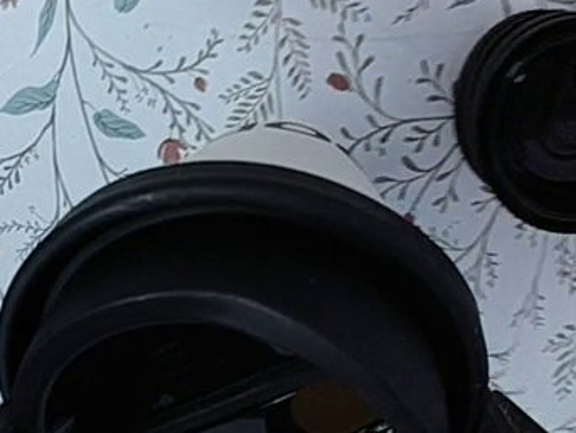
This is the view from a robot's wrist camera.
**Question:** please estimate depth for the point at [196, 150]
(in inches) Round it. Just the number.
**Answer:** 10

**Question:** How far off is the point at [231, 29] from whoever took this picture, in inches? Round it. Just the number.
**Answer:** 9

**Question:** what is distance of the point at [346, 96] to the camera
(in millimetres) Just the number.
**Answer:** 250

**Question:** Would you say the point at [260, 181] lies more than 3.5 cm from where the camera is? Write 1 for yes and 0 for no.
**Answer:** 1

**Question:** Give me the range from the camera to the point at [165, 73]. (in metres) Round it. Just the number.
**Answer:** 0.23

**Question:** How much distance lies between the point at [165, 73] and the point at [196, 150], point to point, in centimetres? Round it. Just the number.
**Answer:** 4

